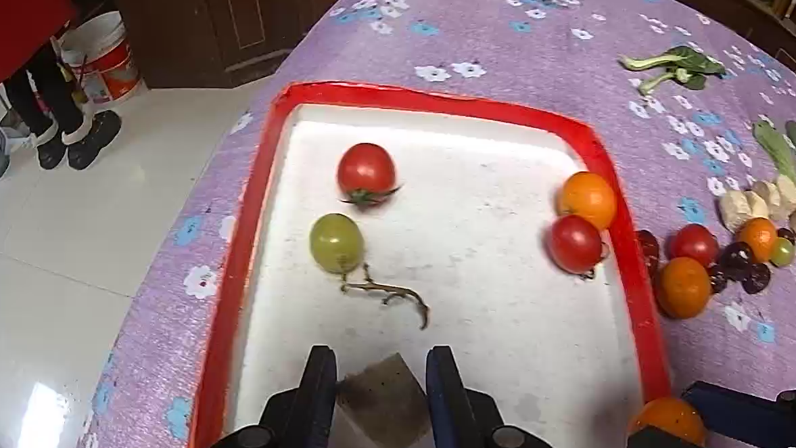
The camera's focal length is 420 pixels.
I'm about to grab the brownish cube-shaped chunk. How wide is it?
Answer: 23 mm
Distance, the brownish cube-shaped chunk near (384, 408) to the red-rimmed white tray near (491, 260)?
[A] 213 mm [B] 121 mm [C] 373 mm
Answer: B
